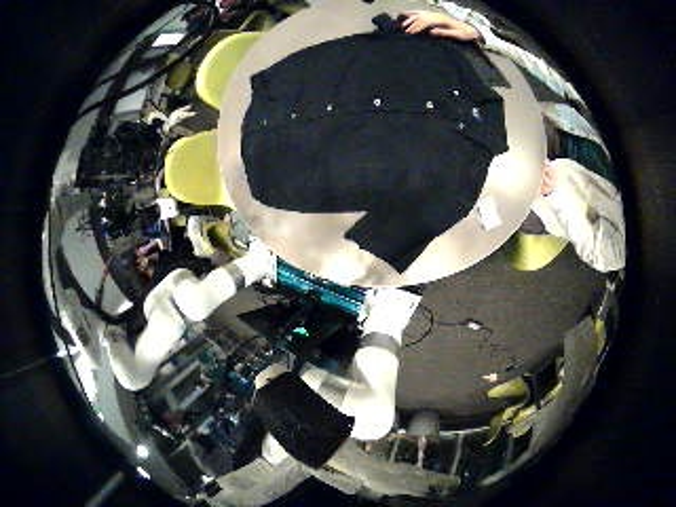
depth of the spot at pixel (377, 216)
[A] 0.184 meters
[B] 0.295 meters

[B] 0.295 meters

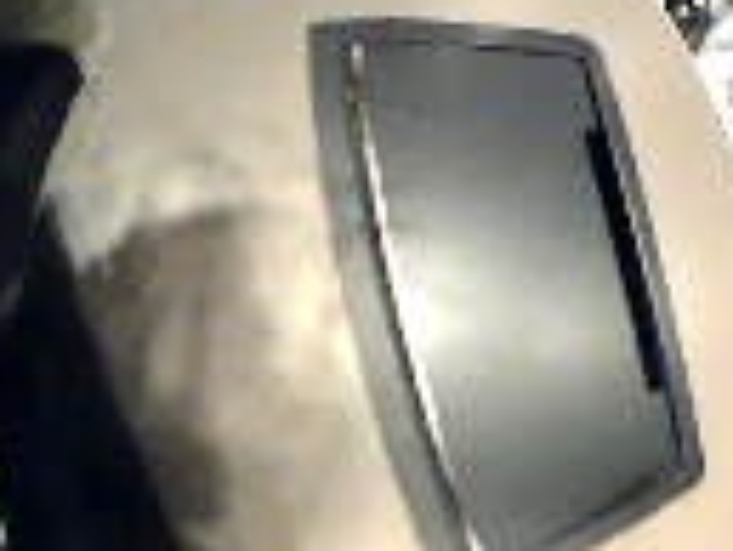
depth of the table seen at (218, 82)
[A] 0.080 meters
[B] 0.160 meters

[B] 0.160 meters

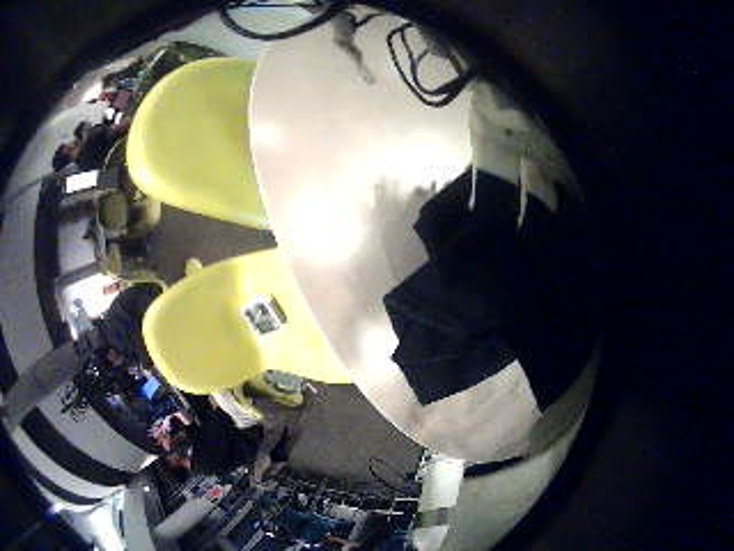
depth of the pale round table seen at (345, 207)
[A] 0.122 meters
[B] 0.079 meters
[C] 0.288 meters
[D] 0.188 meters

[A] 0.122 meters

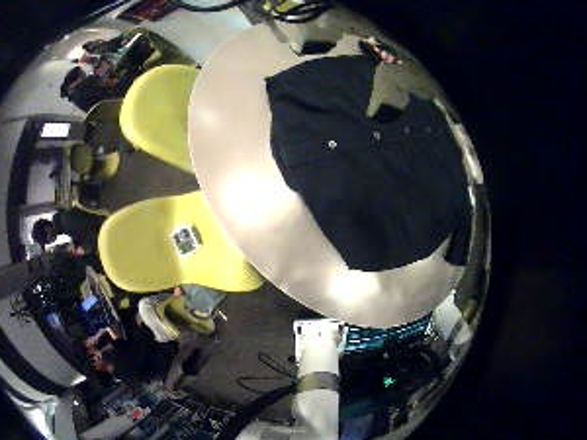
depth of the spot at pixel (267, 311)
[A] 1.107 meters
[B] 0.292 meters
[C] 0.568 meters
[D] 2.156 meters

[A] 1.107 meters

